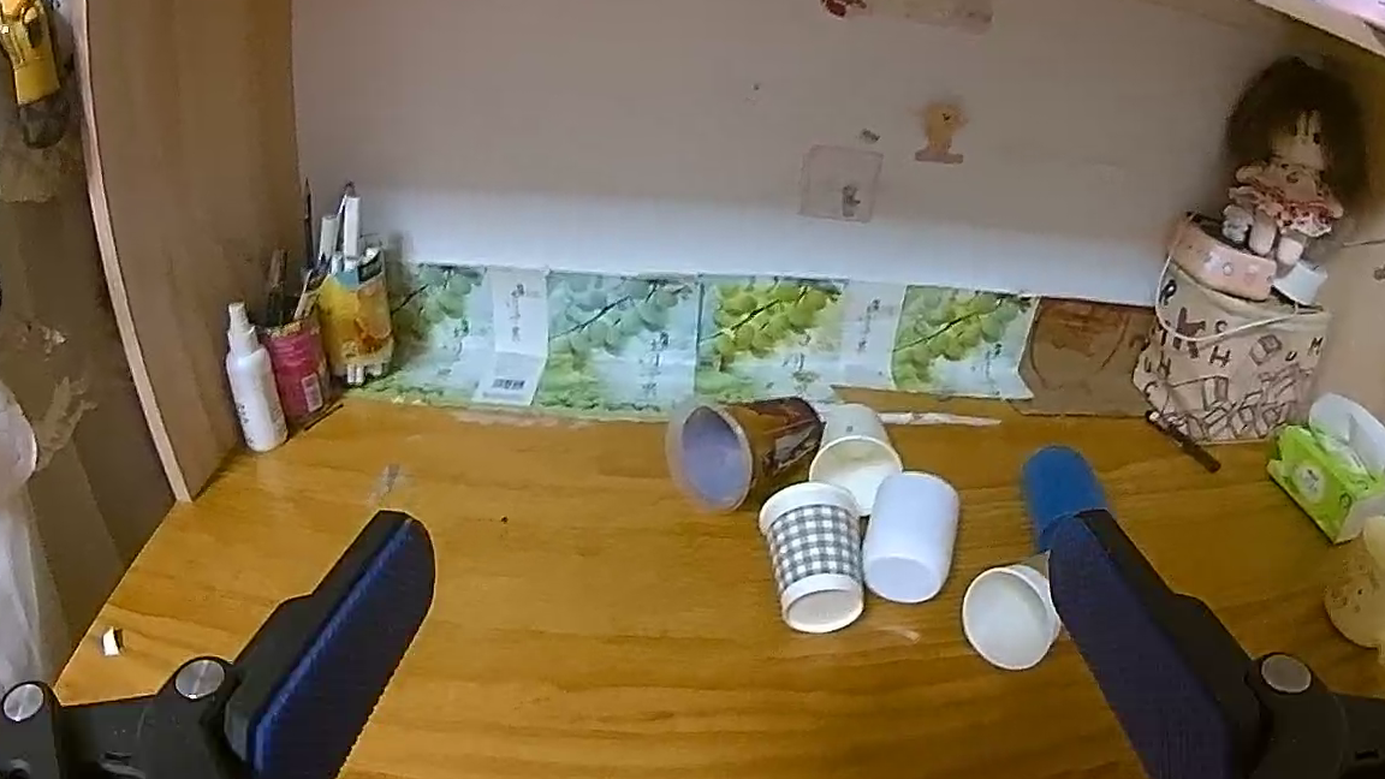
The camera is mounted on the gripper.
**Question:** For a two-finger grasp, how wide is the white paper cup at (x=808, y=523)?
a) 5.8 centimetres
b) 11.0 centimetres
c) 21.0 centimetres
**Answer:** a

**Question:** Find the depth of the frosted white cup at (x=915, y=512).
a) 12.3 centimetres
b) 24.8 centimetres
c) 99.7 centimetres
d) 49.7 centimetres
**Answer:** d

**Question:** Where along the depth axis is the white paper cup at (x=808, y=523), counting from the camera?
a) 18.7 centimetres
b) 29.6 centimetres
c) 47.1 centimetres
**Answer:** c

